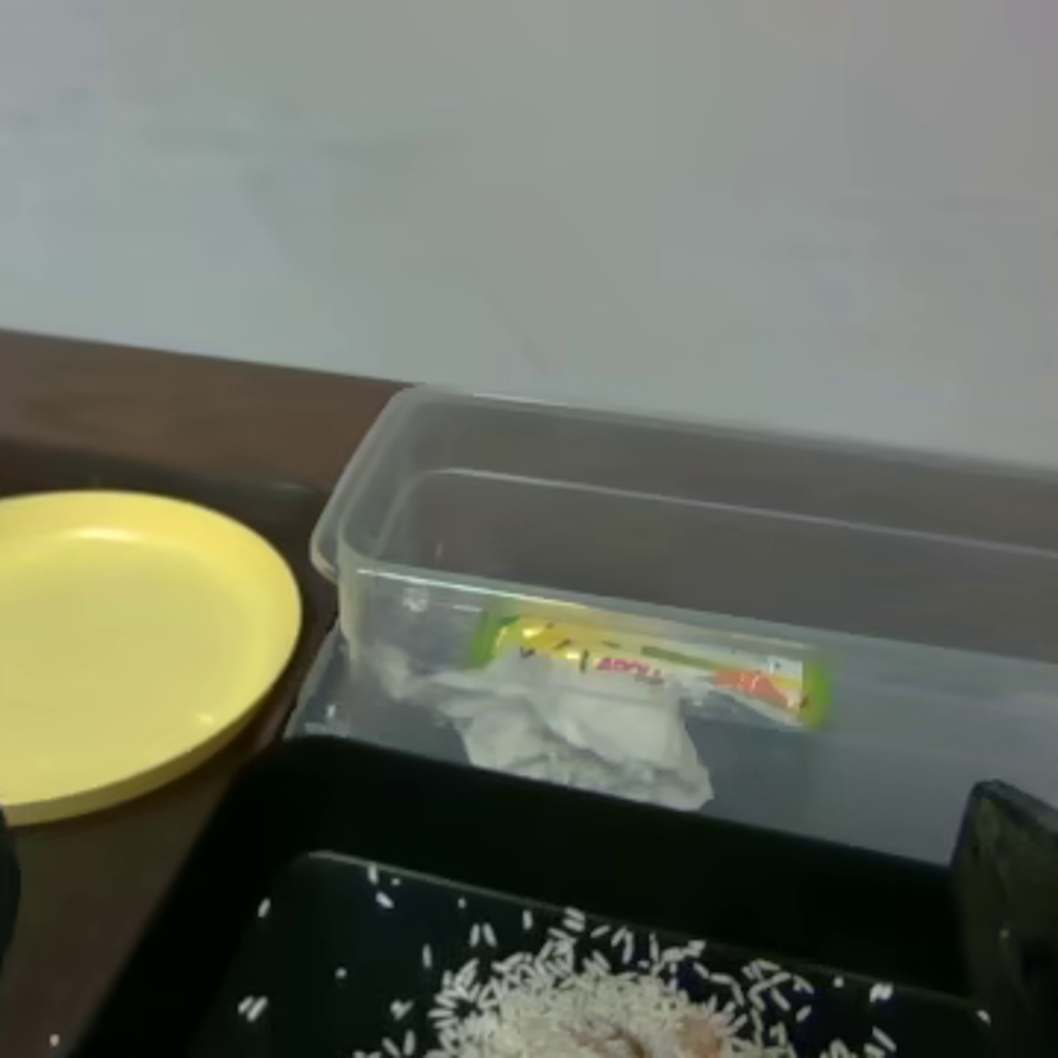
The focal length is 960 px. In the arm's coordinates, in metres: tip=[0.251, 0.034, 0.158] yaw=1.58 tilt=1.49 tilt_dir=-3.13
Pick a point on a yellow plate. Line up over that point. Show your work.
Yellow plate: pixel (33, 656)
Going straight down, the gripper lands: below the image
Error right in the image ≈ -0.158 m
Error up in the image ≈ 0.224 m
Image right, in the arm's axes = (cos(yaw), sin(yaw)) = (cos(1.58), sin(1.58)) = (-0.009, 1.000)
Image up, in the arm's axes = (-sin(yaw), cos(yaw)) = (-1.000, -0.009)
Move = error right × image right + error up × image up = -0.158 × (-0.009, 1.000) + 0.224 × (-1.000, -0.009) = (-0.223, -0.160) m
Target = tip + move = (0.251, 0.034) + (-0.223, -0.160) = (0.028, -0.126) m
Distance to move = √((-0.223)² + (-0.160)²) = 0.274 m
Already lined up (within 0.02 m)? 0.274 ≥ 0.02, so no
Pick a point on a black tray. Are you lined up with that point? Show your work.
Black tray: pixel (504, 841)
Going straight down, the gripper lands: below the image
Error right in the image ≈ 0.018 m
Error up in the image ≈ 0.136 m
Image right, in the arm's axes = (cos(yaw), sin(yaw)) = (cos(1.58), sin(1.58)) = (-0.009, 1.000)
Image up, in the arm's axes = (-sin(yaw), cos(yaw)) = (-1.000, -0.009)
Move = error right × image right + error up × image up = 0.018 × (-0.009, 1.000) + 0.136 × (-1.000, -0.009) = (-0.136, 0.017) m
Target = tip + move = (0.251, 0.034) + (-0.136, 0.017) = (0.115, 0.051) m
Distance to move = √((-0.136)² + 0.017²) = 0.137 m
Lined up (within 0.02 m)? 0.137 ≥ 0.02, so no
